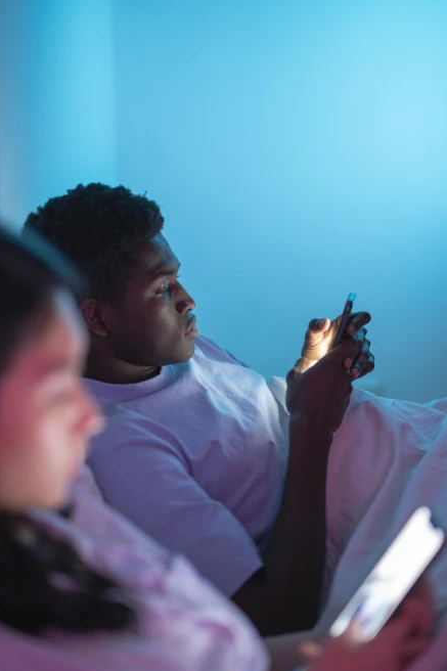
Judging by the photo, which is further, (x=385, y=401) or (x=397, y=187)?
(x=397, y=187)

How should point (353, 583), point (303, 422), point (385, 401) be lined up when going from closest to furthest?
point (353, 583) → point (303, 422) → point (385, 401)

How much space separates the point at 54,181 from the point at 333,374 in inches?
34.9

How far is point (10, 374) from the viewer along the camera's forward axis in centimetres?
44

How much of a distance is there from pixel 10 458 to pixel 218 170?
67.2 inches

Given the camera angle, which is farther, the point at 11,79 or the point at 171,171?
the point at 171,171

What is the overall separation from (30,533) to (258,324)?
164 centimetres

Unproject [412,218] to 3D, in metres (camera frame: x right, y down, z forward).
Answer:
(0.60, -0.37, 2.14)

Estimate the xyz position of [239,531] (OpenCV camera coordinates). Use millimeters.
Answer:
(21, 250, 865)

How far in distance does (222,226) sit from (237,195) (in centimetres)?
10

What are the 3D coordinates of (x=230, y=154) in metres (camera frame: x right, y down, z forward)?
(0.02, -0.55, 2.05)

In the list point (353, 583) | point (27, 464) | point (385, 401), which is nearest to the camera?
point (27, 464)

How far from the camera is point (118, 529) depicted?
2.33 ft

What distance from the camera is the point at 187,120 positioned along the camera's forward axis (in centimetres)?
201

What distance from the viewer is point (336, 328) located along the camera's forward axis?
118 centimetres

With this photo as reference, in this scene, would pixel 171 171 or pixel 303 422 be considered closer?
pixel 303 422

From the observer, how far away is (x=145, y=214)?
3.60ft

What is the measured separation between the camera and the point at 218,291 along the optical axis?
2.10 m

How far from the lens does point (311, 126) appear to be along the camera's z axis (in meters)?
2.07

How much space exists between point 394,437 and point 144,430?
0.40 m

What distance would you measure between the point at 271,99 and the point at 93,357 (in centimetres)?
125

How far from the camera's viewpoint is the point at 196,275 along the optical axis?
2.09 meters

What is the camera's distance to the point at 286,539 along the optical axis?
0.88 m
